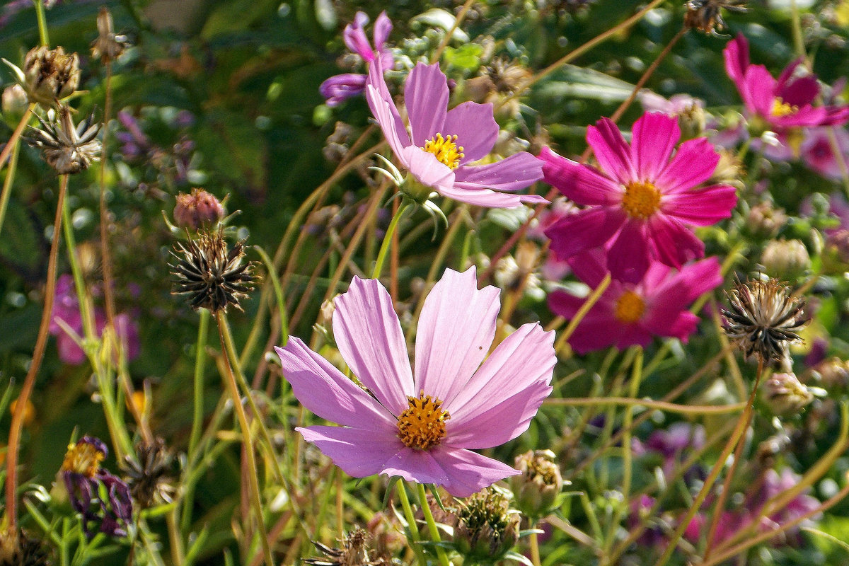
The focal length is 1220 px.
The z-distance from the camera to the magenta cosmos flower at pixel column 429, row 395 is 335 mm.
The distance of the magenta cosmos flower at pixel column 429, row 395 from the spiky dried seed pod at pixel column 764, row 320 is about 92 mm.
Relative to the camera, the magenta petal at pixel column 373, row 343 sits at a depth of 321 mm.
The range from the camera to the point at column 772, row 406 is 376 mm.
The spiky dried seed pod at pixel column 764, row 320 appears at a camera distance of 306 mm.
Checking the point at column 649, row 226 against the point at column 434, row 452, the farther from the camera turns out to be the point at column 649, row 226.
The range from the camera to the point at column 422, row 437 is 320 mm.
